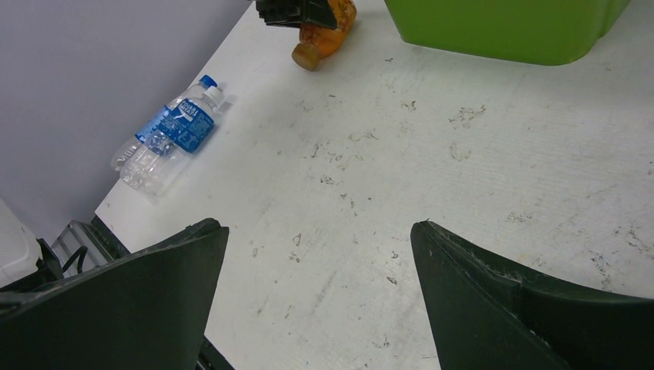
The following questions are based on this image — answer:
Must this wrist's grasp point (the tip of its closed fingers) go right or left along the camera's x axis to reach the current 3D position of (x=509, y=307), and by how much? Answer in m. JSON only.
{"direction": "right", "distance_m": 0.044}

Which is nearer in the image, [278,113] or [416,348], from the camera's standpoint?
[416,348]

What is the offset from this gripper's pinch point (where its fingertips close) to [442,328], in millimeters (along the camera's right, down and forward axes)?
(43, 31, -36)

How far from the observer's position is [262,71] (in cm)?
60.1

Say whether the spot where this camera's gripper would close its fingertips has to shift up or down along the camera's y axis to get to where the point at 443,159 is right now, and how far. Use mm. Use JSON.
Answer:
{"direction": "up", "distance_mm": 44}

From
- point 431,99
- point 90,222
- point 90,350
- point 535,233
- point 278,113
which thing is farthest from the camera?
point 90,222

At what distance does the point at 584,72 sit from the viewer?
12.52 inches

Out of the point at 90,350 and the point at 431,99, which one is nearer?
the point at 90,350

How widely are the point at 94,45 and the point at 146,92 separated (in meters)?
0.12

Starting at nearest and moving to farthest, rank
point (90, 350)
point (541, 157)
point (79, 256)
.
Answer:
point (90, 350)
point (541, 157)
point (79, 256)

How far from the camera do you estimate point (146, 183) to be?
0.58m

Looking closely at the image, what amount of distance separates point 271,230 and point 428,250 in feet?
0.99

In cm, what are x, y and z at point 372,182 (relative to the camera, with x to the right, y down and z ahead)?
(5.3, -0.2, 37.3)

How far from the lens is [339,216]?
0.37m

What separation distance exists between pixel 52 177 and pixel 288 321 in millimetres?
564

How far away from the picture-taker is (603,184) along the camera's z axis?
10.45 inches

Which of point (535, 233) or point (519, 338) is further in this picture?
point (535, 233)

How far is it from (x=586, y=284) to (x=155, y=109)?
2.516 ft

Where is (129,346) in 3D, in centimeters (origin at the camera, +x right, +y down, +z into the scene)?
(-4.5, 3.8, 7.7)

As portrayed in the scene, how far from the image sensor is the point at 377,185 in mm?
368

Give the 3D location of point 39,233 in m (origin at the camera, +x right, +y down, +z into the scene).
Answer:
(-0.538, 0.094, 0.625)

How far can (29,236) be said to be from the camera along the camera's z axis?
0.38m

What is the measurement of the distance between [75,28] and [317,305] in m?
0.64

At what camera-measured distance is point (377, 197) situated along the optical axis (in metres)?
0.36

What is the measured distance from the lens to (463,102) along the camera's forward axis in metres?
0.37

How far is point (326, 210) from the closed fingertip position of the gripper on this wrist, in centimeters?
23.5

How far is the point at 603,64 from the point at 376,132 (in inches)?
8.94
